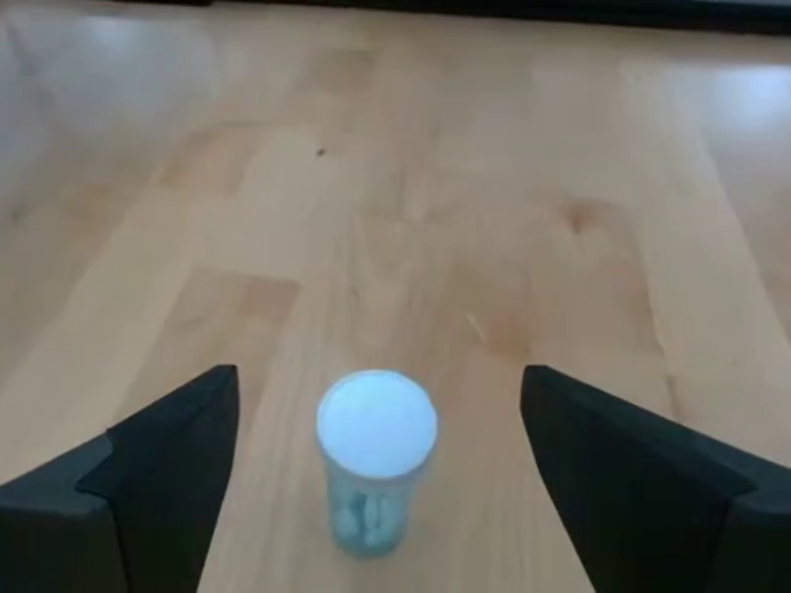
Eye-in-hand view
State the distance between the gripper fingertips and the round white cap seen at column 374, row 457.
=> about 0.013 meters
